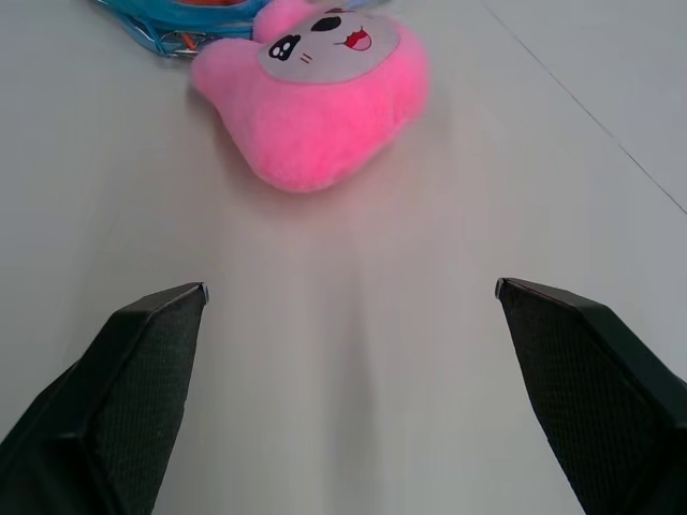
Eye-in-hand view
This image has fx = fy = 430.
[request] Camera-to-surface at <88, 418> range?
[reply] 2.2 inches
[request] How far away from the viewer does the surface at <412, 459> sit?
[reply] 6.3 inches
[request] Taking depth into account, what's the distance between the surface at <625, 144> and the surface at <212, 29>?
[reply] 10.2 inches
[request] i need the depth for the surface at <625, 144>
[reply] 10.6 inches
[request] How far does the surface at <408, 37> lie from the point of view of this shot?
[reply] 7.1 inches
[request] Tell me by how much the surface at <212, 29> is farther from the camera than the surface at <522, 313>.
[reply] 4.8 inches
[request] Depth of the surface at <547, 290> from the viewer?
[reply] 3.4 inches
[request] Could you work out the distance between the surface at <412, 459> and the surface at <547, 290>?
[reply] 4.1 inches
